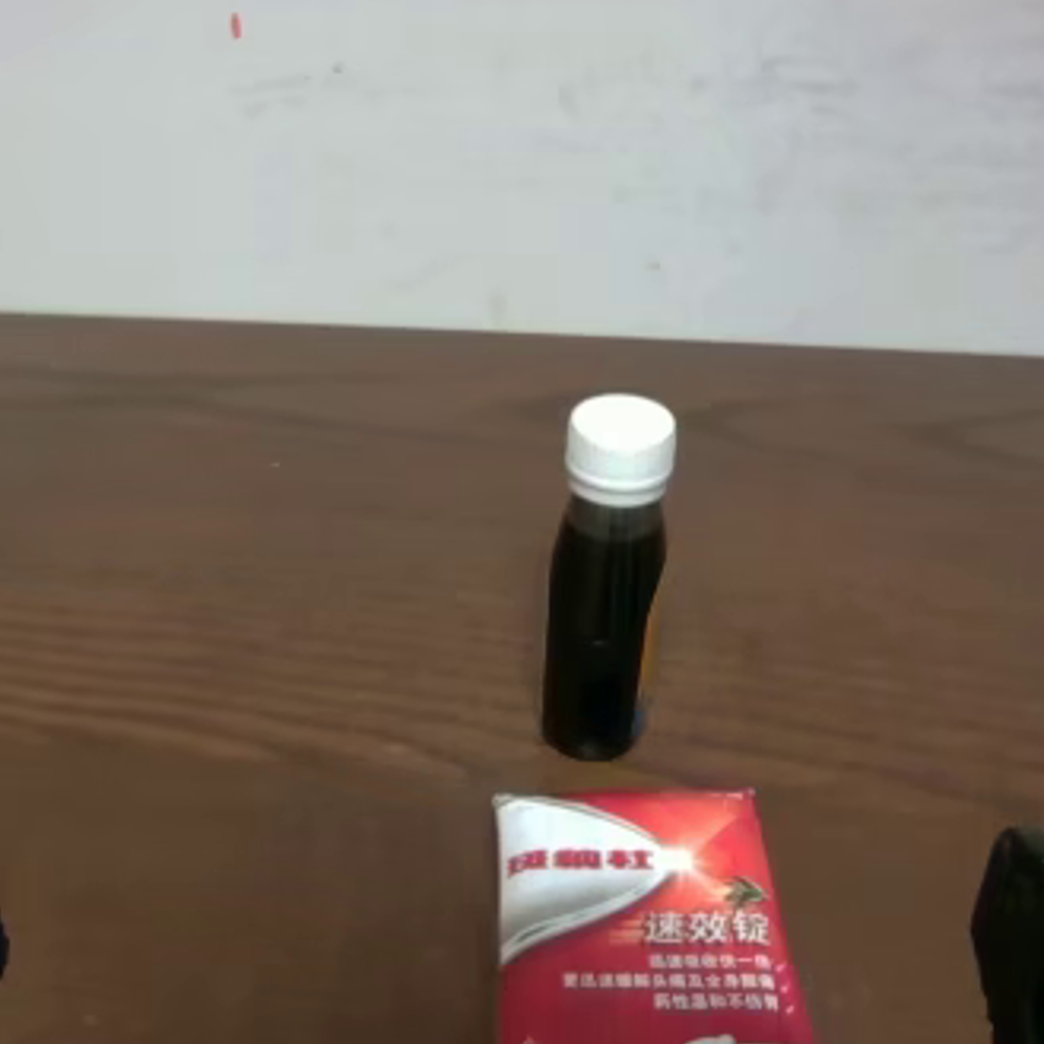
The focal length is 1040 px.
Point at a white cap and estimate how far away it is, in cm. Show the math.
Location: (623, 426)
Opposite edges: (569, 450), (674, 450)
Size in the image = 674 - 569 = 105 px
True size ≈ 2.8 cm
Distance from the camera = focal length × true size / size in the image = 1040 × 2.8 / 105 = 27.7 cm
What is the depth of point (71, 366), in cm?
58.6
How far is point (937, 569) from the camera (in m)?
0.417
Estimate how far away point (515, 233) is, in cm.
58.8
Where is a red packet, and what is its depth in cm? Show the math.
Location: (652, 991)
Opposite edges: (504, 942), (786, 939)
Size in the image = √((786 - 504)² + (942 - 939)²) = 282 px
True size ≈ 6.5 cm
Distance from the camera = focal length × true size / size in the image = 1040 × 6.5 / 282 = 24.0 cm
